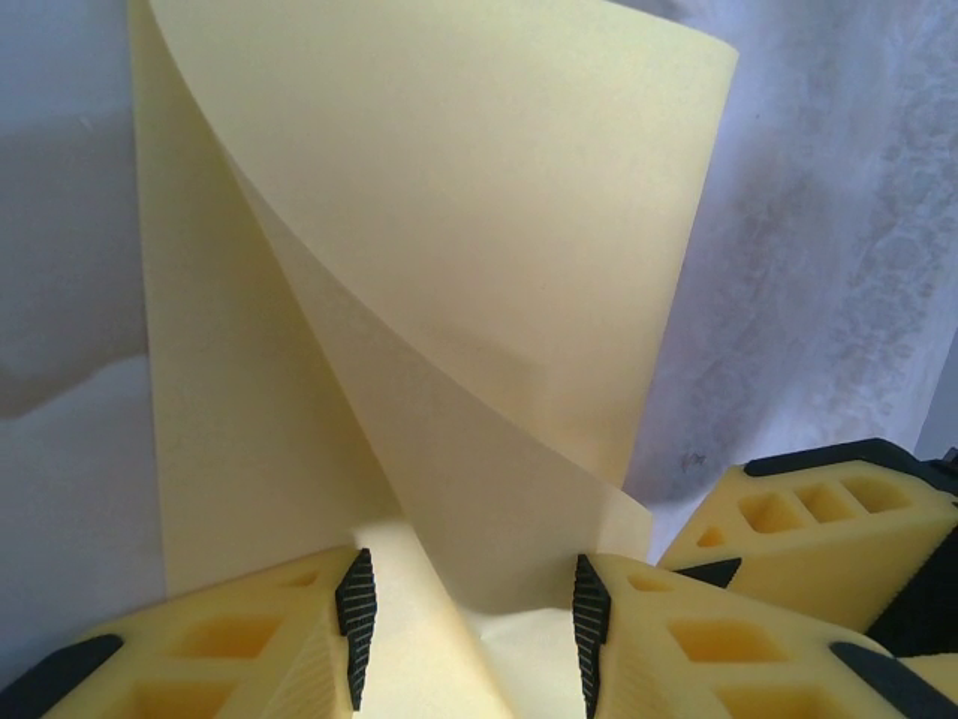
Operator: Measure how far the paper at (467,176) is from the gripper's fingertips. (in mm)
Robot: about 62 mm
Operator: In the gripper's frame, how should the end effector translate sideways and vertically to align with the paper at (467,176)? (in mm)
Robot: 1 mm left, 59 mm up
